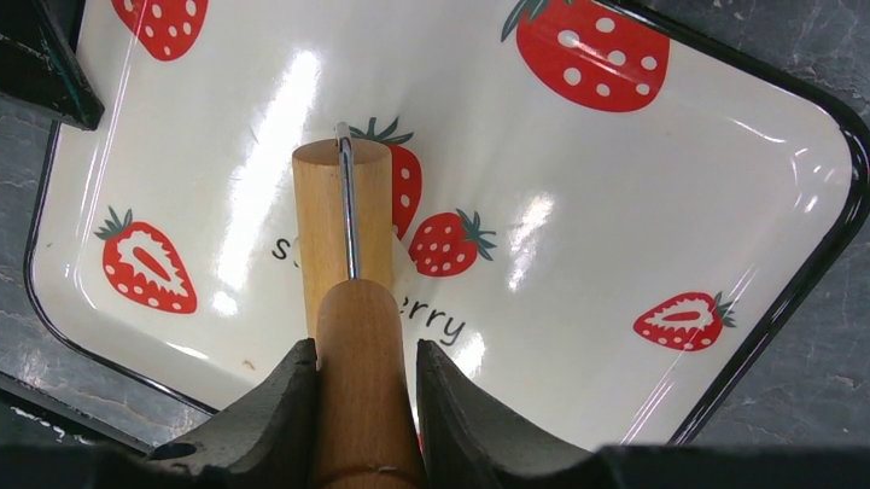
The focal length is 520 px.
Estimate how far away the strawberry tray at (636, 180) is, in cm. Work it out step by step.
Physical size ≈ 38.7 cm
Opposite edges: (49, 166), (839, 250)
Apparent size = √((839 − 49)² + (250 − 166)²) = 794 px
Distance from the camera = focal length × physical size / apparent size = 520 × 38.7 / 794 = 25.3 cm
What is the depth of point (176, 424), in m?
0.323
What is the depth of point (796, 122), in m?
0.221
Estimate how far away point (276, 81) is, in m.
0.247
